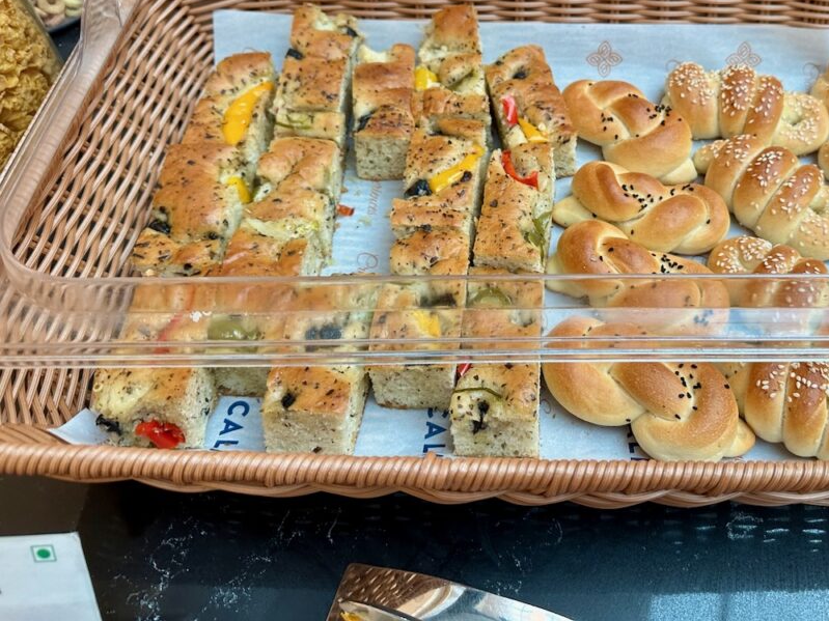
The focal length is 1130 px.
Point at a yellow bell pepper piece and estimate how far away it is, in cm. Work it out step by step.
Position in the image: (242, 113)
Edges: (225, 141), (263, 82)
Apparent size = sqrt((263 - 225)**2 + (141 - 82)**2) = 70 px
Real size ~ 4.0 cm
Distance from the camera = focal length * real size / apparent size = 1130 * 4.0 / 70 = 64.6 cm
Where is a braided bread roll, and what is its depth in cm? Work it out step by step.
Position in the image: (651, 398)
Edges: (550, 335), (752, 443)
Apparent size = sqrt((752 - 550)**2 + (443 - 335)**2) = 229 px
Real size ~ 10.6 cm
Distance from the camera = focal length * real size / apparent size = 1130 * 10.6 / 229 = 52.3 cm
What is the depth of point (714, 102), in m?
0.662
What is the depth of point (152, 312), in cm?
46.7
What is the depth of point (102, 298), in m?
0.472
